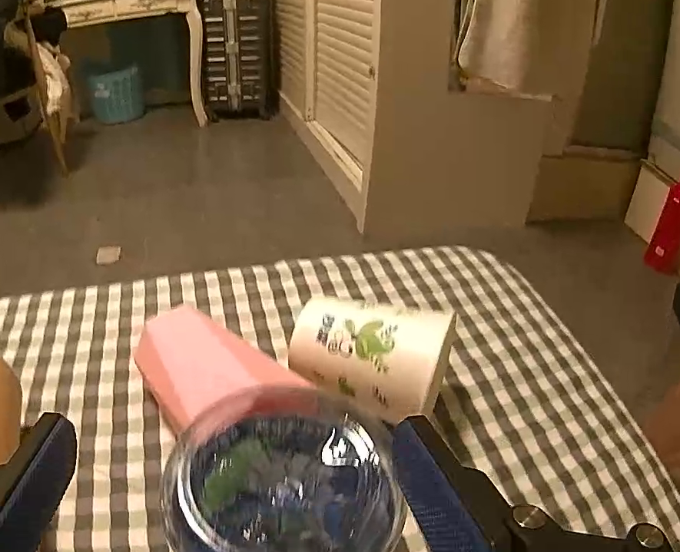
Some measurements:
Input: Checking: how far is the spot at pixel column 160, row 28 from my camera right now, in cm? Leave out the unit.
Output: 204.4
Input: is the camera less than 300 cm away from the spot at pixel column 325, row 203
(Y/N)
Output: Y
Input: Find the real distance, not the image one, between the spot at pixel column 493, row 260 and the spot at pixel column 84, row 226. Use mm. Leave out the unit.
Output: 1321
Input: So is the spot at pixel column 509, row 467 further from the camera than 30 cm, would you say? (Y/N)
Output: N
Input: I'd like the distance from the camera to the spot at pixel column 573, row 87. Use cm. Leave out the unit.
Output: 127.7
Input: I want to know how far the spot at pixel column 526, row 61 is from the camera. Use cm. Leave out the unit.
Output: 111.8
